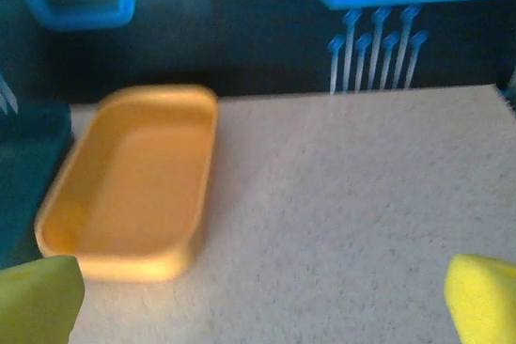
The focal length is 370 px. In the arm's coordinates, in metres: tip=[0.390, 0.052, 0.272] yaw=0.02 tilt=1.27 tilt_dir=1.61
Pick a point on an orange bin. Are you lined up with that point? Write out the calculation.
Orange bin: pixel (133, 180)
Spot straight below the gripper: below the picture
Offset right in the picture ≈ -0.173 m
Offset up in the picture ≈ 0.252 m
Picture right, in the arm's axes = (cos(yaw), sin(yaw)) = (cos(0.02), sin(0.02)) = (1.000, 0.020)
Picture up, in the arm's axes = (-sin(yaw), cos(yaw)) = (-0.020, 1.000)
Move = offset right · picture right + offset up · picture up = -0.173 · (1.000, 0.020) + 0.252 · (-0.020, 1.000) = (-0.178, 0.249) m
Goal = tip + move = (0.390, 0.052) + (-0.178, 0.249) = (0.212, 0.301) m
Distance to move = √((-0.178)² + 0.249²) = 0.306 m
Lined up (within 0.02 m)? 0.306 ≥ 0.02, so no
